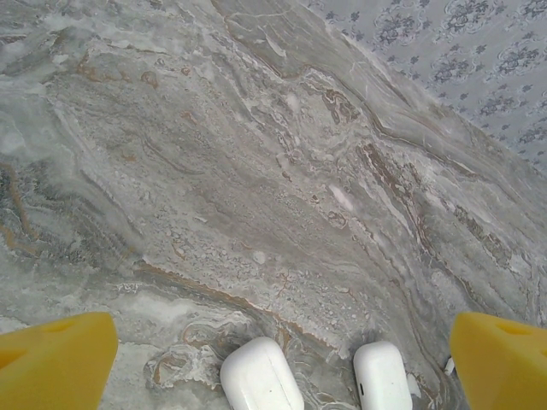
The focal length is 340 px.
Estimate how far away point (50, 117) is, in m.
0.22
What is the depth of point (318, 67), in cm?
38.9
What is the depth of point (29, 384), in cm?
6.3
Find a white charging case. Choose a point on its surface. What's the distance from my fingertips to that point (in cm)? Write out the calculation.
Where the fingertips would meet: pixel (278, 329), depth ≈ 9.3 cm
White charging case: pixel (382, 386), depth ≈ 24.5 cm
Forward = object depth − fingertip depth = 24.5 − 9.3 = 15.2 cm
Right of the fingertips ≈ 8.0 cm
Down from the fingertips ≈ 9.9 cm
Total distance = √(forward² + right² + down²) = √(15.2² + 8.0² + 9.9²) = 19.8 cm
